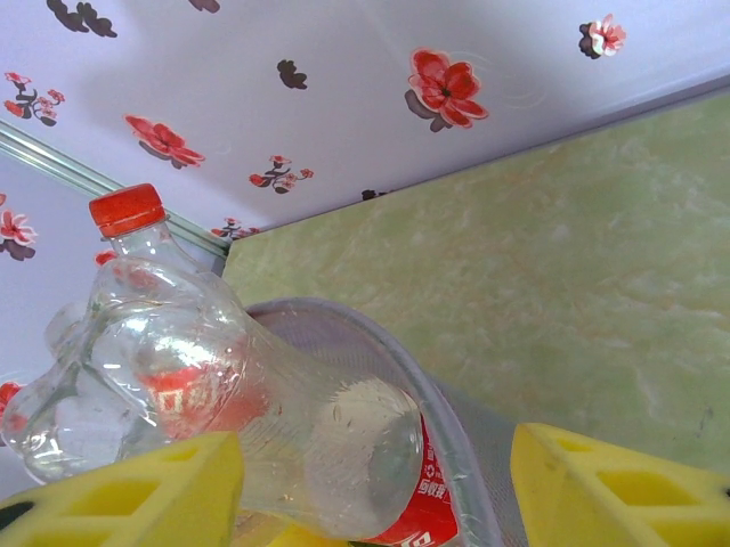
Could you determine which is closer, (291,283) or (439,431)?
(439,431)

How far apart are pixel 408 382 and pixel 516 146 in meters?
0.457

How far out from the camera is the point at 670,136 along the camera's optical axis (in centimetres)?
43.0

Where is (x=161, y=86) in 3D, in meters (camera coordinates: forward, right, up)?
(0.554, -0.260, 0.237)

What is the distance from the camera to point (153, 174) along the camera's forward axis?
74.5 cm

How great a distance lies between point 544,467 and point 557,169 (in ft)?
1.575

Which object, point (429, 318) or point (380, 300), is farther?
point (380, 300)

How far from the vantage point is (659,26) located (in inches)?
15.39

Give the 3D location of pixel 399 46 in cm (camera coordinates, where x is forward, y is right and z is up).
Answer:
(45.2, 3.2, 23.4)

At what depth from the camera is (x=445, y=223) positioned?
0.566m

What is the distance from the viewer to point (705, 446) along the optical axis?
0.323 m

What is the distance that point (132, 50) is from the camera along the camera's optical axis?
0.510 m

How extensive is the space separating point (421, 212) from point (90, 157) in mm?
557

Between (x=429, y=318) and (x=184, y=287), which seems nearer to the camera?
(x=184, y=287)

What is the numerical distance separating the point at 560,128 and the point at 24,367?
2.704 ft

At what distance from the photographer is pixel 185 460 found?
7.7 centimetres

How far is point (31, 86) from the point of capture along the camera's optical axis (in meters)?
0.591
